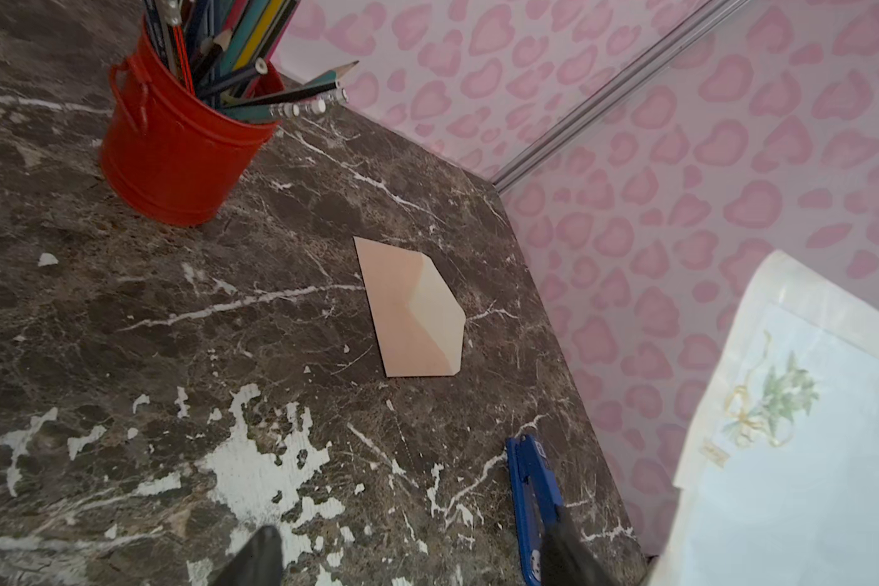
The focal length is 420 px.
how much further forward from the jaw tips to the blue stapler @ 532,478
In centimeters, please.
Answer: 29.5 centimeters.
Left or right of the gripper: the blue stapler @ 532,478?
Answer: Right.
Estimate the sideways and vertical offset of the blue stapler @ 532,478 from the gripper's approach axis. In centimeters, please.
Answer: Right by 14.9 centimeters, down by 30.2 centimeters.
